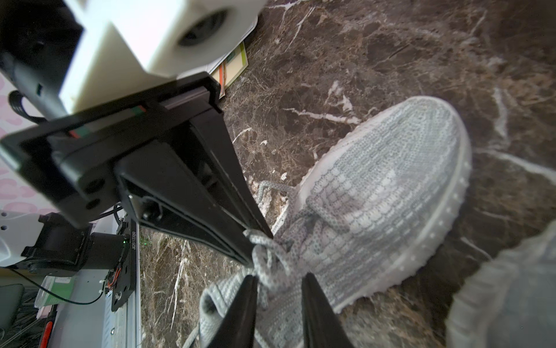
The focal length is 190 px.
To center on the shoe seen at column 371, row 212, the arm must translate right.
The shoe seen at column 371, row 212 sits 11.0 cm from the camera.
Seen from the wrist camera, the shoe seen at column 371, row 212 sits off the gripper axis vertically, at 2.1 cm up.
